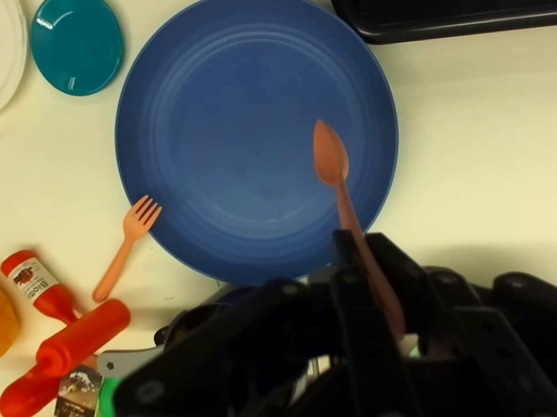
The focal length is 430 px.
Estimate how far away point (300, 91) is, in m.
0.379
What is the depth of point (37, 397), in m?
0.443
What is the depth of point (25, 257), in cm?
45.1
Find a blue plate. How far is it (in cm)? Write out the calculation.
Position in the image: (243, 140)
Endpoints: (159, 216), (364, 43)
Size in pixels = sqrt((364 - 159)^2 + (216 - 43)^2) = 268 px
True size ≈ 23.6 cm
Distance from the camera = focal length * true size / size in pixels = 430 * 23.6 / 268 = 37.9 cm
